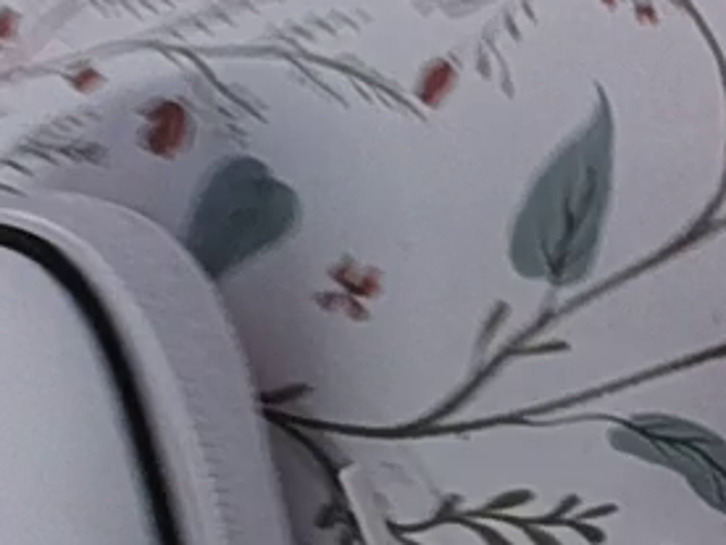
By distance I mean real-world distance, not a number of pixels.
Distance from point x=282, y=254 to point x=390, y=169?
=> 2.3 cm
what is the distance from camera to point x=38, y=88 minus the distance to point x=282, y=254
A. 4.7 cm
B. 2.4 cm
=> B
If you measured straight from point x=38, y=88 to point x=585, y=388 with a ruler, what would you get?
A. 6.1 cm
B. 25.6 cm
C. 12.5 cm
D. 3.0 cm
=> C
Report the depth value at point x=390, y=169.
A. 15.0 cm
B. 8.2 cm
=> A
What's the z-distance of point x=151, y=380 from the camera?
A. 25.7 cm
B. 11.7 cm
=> B
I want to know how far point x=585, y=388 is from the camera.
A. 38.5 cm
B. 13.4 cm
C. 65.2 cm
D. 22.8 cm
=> B
